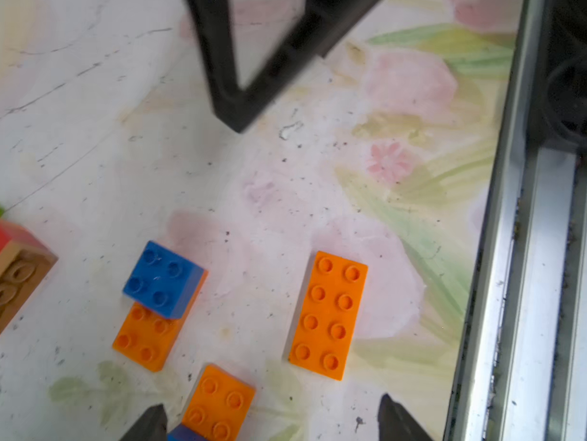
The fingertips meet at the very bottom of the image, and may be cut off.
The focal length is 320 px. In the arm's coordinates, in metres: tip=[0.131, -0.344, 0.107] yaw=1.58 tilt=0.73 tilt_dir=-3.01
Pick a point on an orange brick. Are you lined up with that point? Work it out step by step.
Orange brick: pixel (147, 336)
Where the gripper would land if lowered vertically: (292, 377)
Error right in the picture ≈ -0.087 m
Error up in the picture ≈ 0.023 m
Picture right, in the arm's axes = (cos(yaw), sin(yaw)) = (cos(1.58), sin(1.58)) = (-0.009, 1.000)
Picture up, in the arm's axes = (-sin(yaw), cos(yaw)) = (-1.000, -0.009)
Move = error right × picture right + error up × picture up = -0.087 × (-0.009, 1.000) + 0.023 × (-1.000, -0.009) = (-0.022, -0.087) m
Target = tip + move = (0.131, -0.344) + (-0.022, -0.087) = (0.109, -0.431) m
Length of the move = √((-0.022)² + (-0.087)²) = 0.090 m
Lined up (within 0.02 m)? 0.090 ≥ 0.02, so no
